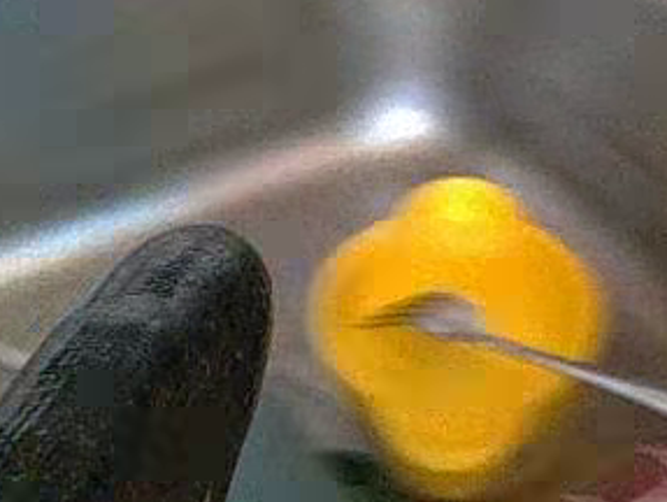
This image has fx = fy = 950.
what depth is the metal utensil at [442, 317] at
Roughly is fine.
36 centimeters
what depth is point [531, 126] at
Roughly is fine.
44 centimeters
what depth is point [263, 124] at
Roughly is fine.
47 centimeters
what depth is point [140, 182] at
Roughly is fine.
46 centimeters
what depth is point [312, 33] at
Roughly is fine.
45 centimeters
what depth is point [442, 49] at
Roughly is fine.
46 centimeters
